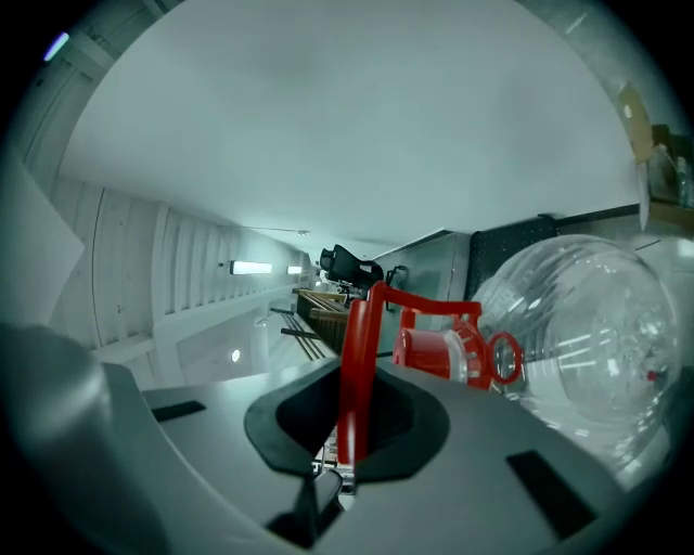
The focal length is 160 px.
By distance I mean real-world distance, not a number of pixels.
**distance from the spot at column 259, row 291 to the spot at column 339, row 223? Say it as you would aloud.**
Two hundred ninety-one centimetres

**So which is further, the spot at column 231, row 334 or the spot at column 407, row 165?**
The spot at column 231, row 334

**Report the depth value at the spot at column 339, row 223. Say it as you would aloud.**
One hundred forty-five centimetres

